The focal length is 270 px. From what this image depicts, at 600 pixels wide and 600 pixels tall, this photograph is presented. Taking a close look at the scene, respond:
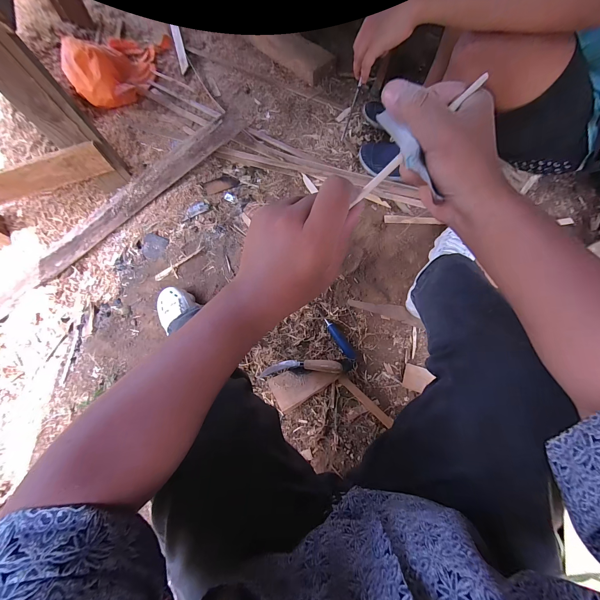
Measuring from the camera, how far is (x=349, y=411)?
2.082ft

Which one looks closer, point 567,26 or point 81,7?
point 567,26

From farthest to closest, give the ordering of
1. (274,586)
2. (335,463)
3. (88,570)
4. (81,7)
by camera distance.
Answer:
(81,7) > (335,463) > (274,586) > (88,570)

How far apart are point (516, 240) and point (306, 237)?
180 mm

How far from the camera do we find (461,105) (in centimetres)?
21.7

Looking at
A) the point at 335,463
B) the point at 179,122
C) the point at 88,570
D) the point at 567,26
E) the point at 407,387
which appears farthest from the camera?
the point at 179,122

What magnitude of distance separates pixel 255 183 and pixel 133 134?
548mm

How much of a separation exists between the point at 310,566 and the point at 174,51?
1.862 m

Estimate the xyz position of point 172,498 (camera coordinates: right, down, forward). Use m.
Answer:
(-0.125, 0.194, 0.261)

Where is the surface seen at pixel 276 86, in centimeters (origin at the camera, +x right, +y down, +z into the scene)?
(-9.6, -88.2, 110.0)

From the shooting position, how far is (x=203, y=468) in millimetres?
273

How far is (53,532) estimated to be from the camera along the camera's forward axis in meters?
0.170

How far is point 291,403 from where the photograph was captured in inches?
25.21

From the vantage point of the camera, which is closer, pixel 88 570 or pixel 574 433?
pixel 88 570

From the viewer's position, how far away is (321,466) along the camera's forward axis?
0.585 meters

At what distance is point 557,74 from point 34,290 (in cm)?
164.8

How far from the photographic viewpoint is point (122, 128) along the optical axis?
3.344 feet

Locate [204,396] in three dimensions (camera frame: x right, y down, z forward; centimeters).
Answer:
(-8.4, 8.5, 23.6)

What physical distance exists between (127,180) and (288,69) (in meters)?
0.801

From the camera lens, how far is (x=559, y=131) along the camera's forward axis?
58.6 centimetres

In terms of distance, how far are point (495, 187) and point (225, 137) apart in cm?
93.5

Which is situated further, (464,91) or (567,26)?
(567,26)

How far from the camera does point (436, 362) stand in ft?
1.252
